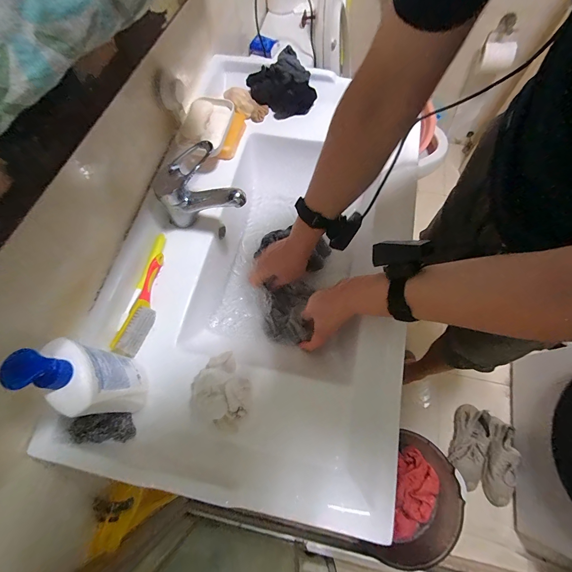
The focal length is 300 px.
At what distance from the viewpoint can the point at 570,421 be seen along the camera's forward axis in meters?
0.884

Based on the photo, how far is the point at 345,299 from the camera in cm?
44.1

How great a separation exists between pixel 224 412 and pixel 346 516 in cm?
19.8

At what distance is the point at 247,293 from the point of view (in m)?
0.630

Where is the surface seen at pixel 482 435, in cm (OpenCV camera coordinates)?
(72.3, 55.1, 110.1)

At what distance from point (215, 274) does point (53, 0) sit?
1.704 feet

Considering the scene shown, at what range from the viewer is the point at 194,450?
38.9 centimetres

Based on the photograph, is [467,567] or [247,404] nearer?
[247,404]

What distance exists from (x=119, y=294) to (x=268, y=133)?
0.462 m

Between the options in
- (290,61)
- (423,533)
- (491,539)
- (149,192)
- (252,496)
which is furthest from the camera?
(491,539)

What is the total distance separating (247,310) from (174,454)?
11.35 inches

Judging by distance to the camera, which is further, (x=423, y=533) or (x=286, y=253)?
(x=423, y=533)

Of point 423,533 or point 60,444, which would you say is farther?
point 423,533

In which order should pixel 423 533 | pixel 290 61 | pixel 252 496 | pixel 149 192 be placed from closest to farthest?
1. pixel 252 496
2. pixel 149 192
3. pixel 290 61
4. pixel 423 533

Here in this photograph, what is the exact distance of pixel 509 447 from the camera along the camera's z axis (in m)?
1.071

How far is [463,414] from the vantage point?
1.132m

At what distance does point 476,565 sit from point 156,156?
154.0cm

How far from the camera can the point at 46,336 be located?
40.5cm

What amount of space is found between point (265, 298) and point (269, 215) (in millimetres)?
225

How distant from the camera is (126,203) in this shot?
0.495 metres

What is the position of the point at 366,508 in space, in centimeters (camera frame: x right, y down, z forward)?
(10.1, 27.7, 37.3)

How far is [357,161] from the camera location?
411mm

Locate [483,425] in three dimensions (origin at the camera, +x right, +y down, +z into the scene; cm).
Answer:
(73.6, 52.2, 111.8)
